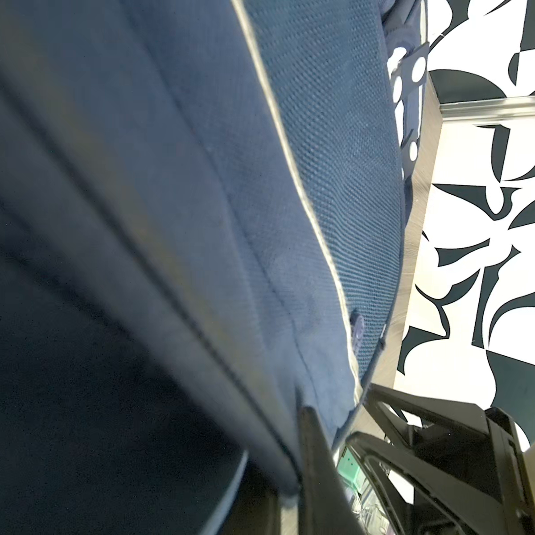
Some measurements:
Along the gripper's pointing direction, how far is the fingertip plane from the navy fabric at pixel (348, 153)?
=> 5.4 centimetres
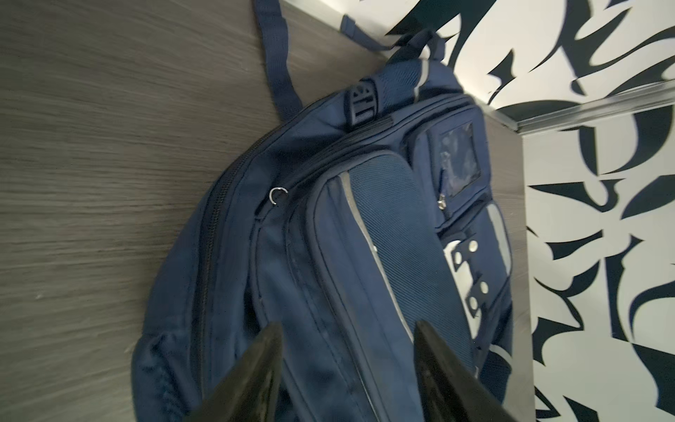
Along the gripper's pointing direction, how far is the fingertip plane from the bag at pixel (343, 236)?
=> 8.4 centimetres
